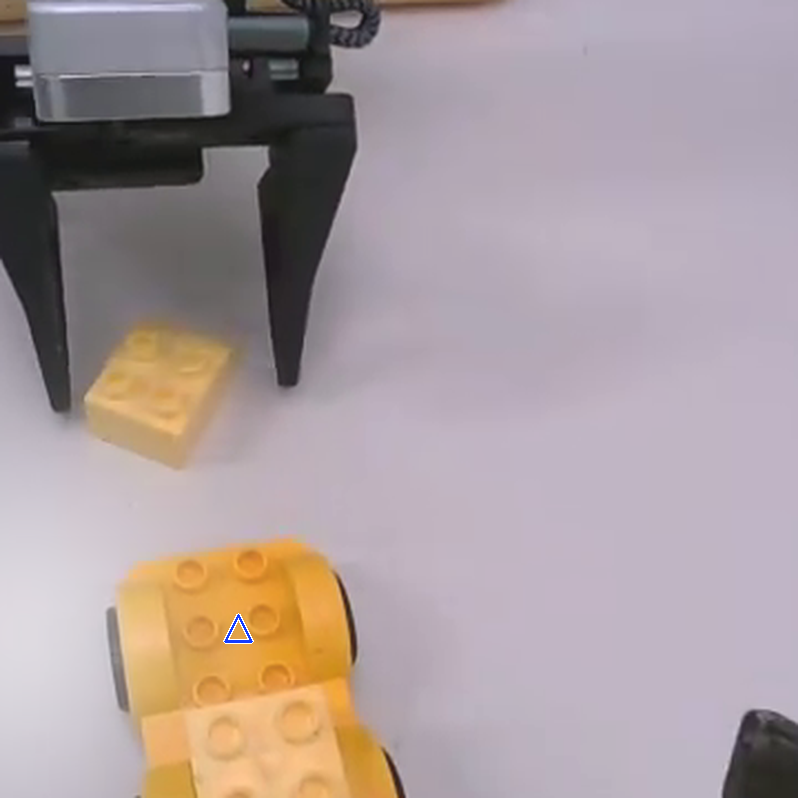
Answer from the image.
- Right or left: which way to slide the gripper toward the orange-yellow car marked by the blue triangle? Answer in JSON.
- {"value": "left"}
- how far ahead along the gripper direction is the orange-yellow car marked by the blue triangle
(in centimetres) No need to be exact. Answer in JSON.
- {"value_cm": 11}
